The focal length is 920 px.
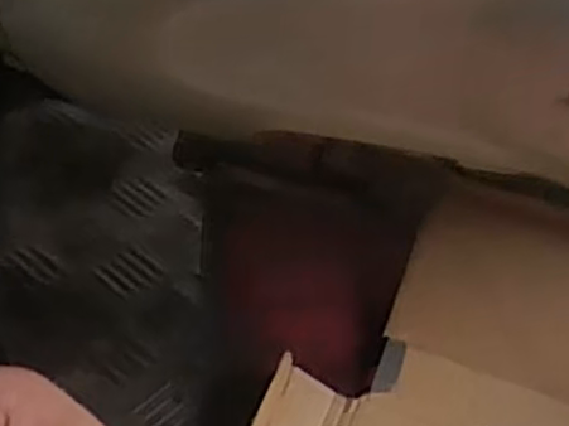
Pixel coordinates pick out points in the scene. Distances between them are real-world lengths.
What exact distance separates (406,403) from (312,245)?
0.12 meters

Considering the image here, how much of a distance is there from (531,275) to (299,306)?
0.475 ft

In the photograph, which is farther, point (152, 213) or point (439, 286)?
point (152, 213)

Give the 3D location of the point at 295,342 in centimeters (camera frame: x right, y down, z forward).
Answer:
(0.7, 8.1, 57.9)

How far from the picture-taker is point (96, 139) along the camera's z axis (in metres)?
0.78

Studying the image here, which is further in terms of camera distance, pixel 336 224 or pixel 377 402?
pixel 336 224

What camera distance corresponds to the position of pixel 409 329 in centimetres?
56.7

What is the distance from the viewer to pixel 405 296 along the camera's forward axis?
1.876 ft

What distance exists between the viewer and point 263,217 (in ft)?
1.99

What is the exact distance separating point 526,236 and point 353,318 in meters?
0.12

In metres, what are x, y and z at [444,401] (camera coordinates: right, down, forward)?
(0.095, 0.112, 0.543)

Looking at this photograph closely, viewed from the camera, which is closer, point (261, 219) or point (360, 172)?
point (360, 172)

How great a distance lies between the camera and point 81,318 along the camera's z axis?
593 millimetres

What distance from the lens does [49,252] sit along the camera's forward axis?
612 mm

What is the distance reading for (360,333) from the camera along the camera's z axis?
1.872 ft

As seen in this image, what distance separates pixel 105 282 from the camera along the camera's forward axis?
597 millimetres

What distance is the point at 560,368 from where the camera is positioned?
0.55 m

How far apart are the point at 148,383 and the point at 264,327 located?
81 mm

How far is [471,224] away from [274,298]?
0.435 ft

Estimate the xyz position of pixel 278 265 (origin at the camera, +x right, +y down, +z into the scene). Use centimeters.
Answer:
(-0.4, 3.4, 60.0)

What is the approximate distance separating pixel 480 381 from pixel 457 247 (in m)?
0.08

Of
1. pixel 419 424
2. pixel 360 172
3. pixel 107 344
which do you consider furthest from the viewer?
pixel 107 344

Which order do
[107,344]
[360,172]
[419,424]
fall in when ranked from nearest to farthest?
[360,172] < [419,424] < [107,344]
